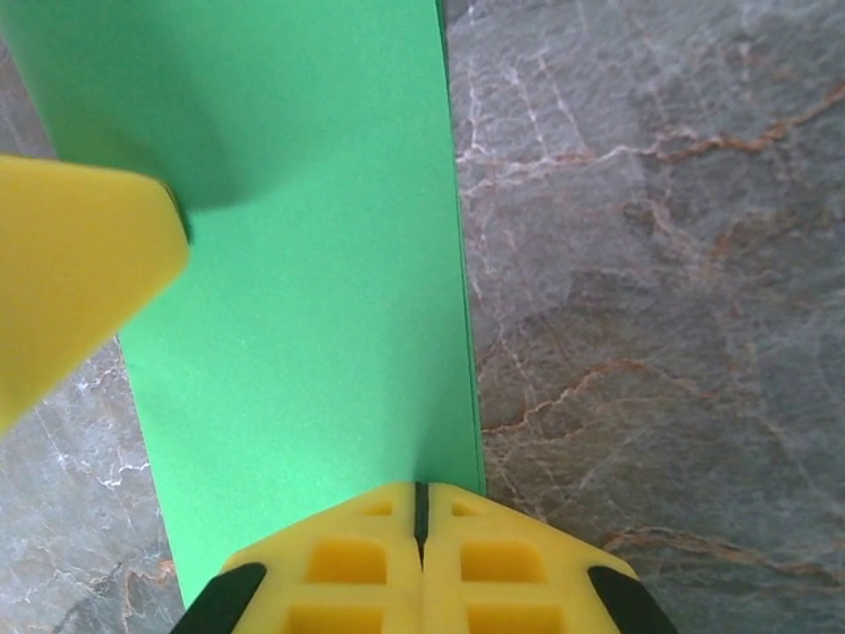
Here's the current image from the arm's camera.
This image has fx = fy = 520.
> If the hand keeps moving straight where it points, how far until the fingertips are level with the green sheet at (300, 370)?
0.6 in
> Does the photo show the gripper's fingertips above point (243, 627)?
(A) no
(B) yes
B
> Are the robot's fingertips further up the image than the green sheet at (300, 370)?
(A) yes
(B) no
B
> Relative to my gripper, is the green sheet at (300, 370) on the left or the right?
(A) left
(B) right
A
